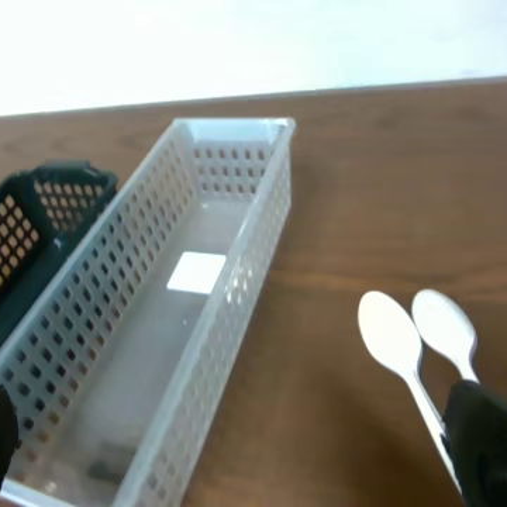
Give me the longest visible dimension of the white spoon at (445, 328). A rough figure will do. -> ~2 inches
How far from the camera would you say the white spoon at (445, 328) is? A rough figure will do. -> ~13 inches
